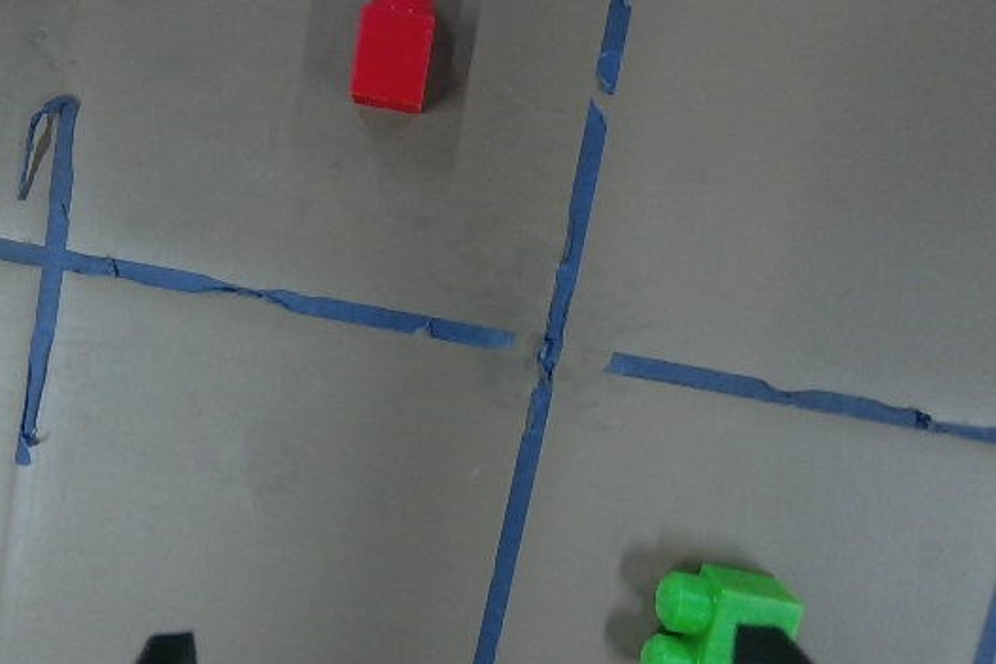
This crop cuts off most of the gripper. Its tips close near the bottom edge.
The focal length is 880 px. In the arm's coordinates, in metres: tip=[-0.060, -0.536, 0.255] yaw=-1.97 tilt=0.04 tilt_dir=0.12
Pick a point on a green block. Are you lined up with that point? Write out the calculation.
Green block: pixel (686, 659)
Spot straight below the gripper: (434, 414)
Offset right in the picture ~ 0.114 m
Offset up in the picture ~ -0.111 m
Picture right, in the arm's axes = (cos(yaw), sin(yaw)) = (cos(-1.97), sin(-1.97)) = (-0.389, -0.921)
Picture up, in the arm's axes = (-sin(yaw), cos(yaw)) = (0.921, -0.389)
Move = offset right * picture right + offset up * picture up = 0.114 * (-0.389, -0.921) + (-0.111) * (0.921, -0.389) = (-0.147, -0.062) m
New position = tip + move = (-0.060, -0.536) + (-0.147, -0.062) = (-0.207, -0.598) m
Distance to move = sqrt((-0.147)**2 + (-0.062)**2) = 0.160 m
Lined up (within 0.02 m)? 0.160 >= 0.02, so no
